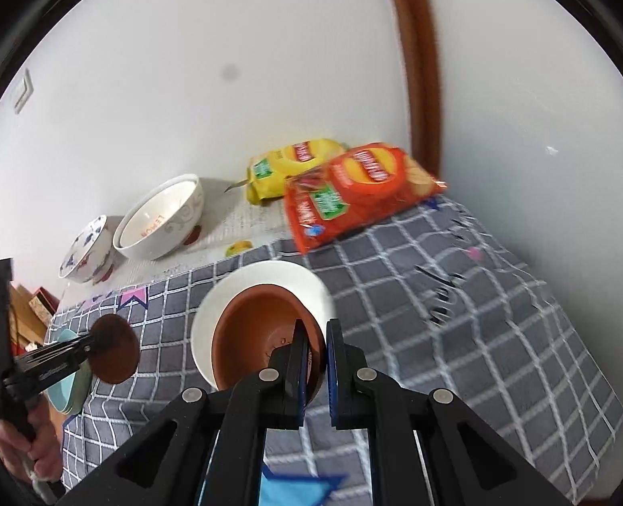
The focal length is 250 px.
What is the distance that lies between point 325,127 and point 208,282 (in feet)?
1.182

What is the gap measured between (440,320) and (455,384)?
0.192 ft

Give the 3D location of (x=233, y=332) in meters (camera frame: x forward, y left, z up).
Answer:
(0.113, 0.038, -0.039)

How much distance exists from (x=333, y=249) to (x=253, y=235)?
122 mm

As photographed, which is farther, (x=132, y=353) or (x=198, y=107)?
(x=198, y=107)

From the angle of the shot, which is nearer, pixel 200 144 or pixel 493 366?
pixel 493 366

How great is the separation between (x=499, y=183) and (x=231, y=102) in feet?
1.600

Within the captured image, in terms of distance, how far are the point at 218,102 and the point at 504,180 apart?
1.672ft

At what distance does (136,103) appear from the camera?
0.316 metres

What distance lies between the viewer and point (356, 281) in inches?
9.84

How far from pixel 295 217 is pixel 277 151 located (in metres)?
0.172

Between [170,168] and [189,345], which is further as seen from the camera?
[170,168]

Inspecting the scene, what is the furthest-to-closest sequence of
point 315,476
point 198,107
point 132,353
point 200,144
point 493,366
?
1. point 200,144
2. point 198,107
3. point 132,353
4. point 493,366
5. point 315,476

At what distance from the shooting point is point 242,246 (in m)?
0.325

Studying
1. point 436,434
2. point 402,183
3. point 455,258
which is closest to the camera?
point 436,434

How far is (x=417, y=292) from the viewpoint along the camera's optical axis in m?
0.220

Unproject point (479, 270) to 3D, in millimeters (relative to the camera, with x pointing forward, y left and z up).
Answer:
(206, -167, -16)

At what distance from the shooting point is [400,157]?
0.933 ft

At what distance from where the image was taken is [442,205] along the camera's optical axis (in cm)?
29.6

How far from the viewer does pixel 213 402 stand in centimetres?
5.9

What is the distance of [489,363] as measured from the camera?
0.516ft

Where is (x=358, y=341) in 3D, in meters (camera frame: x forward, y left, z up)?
(0.204, -0.041, -0.077)

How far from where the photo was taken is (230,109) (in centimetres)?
38.4
